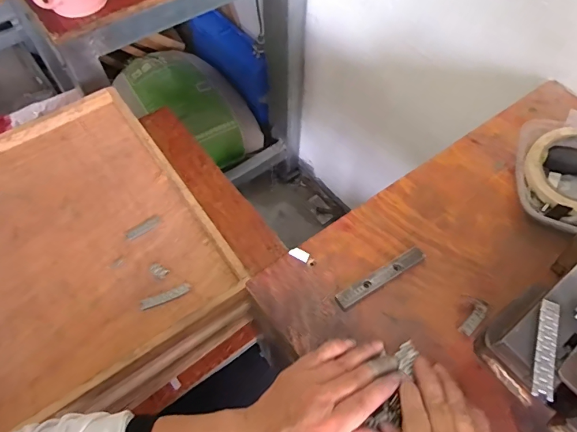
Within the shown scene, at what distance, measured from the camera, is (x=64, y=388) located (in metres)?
0.414

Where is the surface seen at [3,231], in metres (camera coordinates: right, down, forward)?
(-0.358, 0.019, 0.514)

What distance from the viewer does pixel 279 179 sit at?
1374 millimetres

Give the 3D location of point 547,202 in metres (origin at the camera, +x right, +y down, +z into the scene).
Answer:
(0.271, -0.014, 0.428)

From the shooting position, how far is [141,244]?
516mm

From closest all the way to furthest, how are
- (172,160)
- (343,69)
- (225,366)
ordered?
1. (225,366)
2. (172,160)
3. (343,69)

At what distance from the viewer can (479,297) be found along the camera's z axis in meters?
0.396

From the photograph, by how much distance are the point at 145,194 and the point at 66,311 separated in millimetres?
172

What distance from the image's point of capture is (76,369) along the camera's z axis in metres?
0.426

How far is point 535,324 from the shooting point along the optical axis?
287 millimetres

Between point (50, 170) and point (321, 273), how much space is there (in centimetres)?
41.0

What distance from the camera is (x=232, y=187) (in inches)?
29.21

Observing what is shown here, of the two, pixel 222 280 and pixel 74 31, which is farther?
pixel 74 31

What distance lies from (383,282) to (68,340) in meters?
0.346

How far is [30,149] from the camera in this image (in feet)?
1.927

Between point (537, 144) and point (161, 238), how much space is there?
455mm

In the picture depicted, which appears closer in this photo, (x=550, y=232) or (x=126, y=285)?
(x=550, y=232)

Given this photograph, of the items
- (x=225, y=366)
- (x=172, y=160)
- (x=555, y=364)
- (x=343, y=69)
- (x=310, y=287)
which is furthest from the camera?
(x=343, y=69)

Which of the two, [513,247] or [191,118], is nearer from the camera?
[513,247]

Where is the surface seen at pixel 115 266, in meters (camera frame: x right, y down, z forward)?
(-0.211, 0.061, 0.498)

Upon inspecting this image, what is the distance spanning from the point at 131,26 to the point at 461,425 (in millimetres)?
715

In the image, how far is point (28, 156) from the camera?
580 mm

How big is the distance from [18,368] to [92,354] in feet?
0.263
